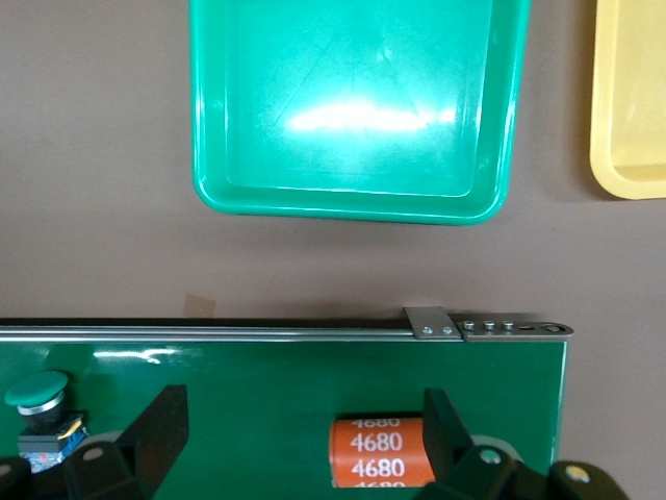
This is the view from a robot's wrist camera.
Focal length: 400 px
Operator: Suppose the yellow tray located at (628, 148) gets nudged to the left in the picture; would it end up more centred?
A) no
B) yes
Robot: B)
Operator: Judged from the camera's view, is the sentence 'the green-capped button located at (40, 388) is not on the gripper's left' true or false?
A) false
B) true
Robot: A)
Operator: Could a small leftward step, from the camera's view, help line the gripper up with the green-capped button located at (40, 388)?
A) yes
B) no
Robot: A)
